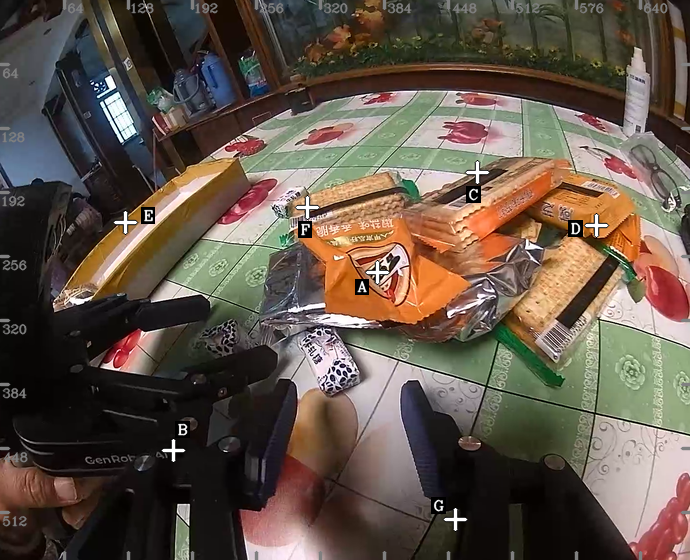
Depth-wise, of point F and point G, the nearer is point G.
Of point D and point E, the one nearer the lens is point D.
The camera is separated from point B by 3 in.
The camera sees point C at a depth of 8 in.
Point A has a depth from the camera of 5 in.
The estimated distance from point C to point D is 4 in.
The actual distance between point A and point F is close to 5 in.
